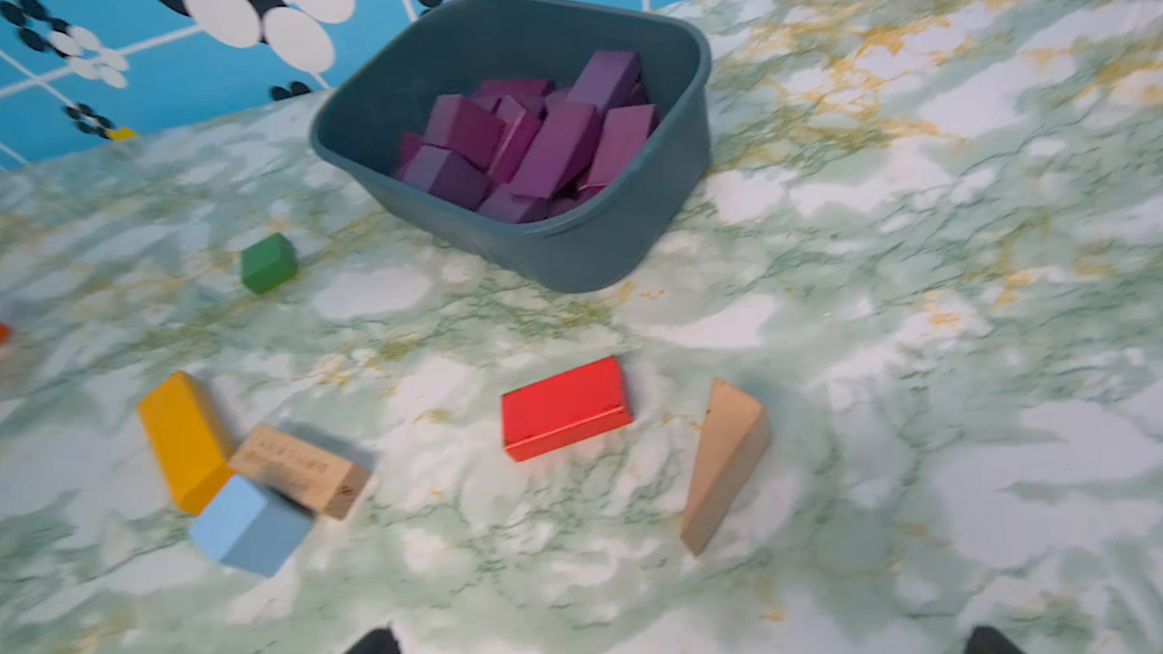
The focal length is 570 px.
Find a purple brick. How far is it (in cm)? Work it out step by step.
Position in the image: (441, 174)
Edges: (412, 160), (487, 193)
Span in pixels = √((487 - 412)² + (193 - 160)²) = 82 px
Actual span ≈ 4.6 cm
Depth = focal length · actual span / span in pixels = 570 · 4.6 / 82 = 32.0 cm
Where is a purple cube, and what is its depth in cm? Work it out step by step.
Position in the image: (464, 127)
Edges: (431, 113), (496, 145)
Span in pixels = √((496 - 431)² + (145 - 113)²) = 72 px
Actual span ≈ 3.9 cm
Depth = focal length · actual span / span in pixels = 570 · 3.9 / 72 = 30.9 cm
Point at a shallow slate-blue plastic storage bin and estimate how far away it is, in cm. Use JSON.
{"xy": [481, 38], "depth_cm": 41.9}
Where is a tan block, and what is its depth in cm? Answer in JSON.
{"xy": [316, 478], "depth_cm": 28.3}
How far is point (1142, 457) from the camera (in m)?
0.22
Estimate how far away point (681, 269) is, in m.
0.32
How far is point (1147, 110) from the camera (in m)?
0.31
